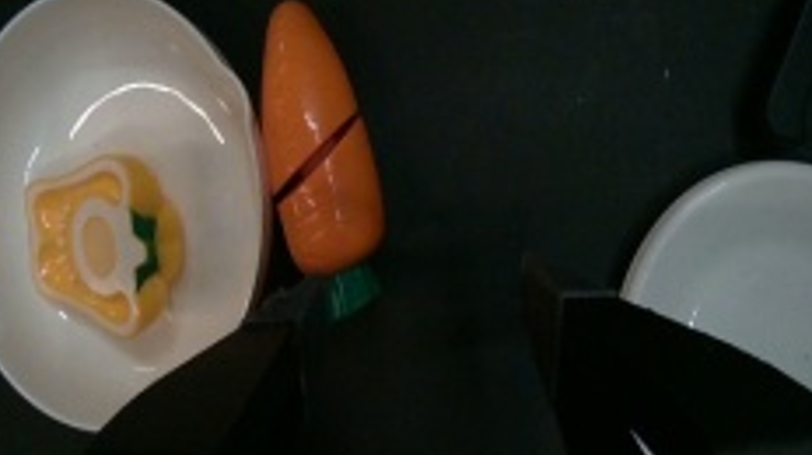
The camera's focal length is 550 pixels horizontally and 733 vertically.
From the camera's point of view, is the bench at (582, 61) or the carrot at (320, 138) farther away?
Answer: bench
In this picture, how far from the camera is the white bowl at (19, 131) (mm)? Just the number.
Answer: 205
narrower than 45 mm, the carrot at (320, 138)? Write 1 for yes and 0 for no.
Answer: 1
Find the distance between the yellow toy at (103, 250) and the camera. (Unit: mm) Just the number.
Answer: 193
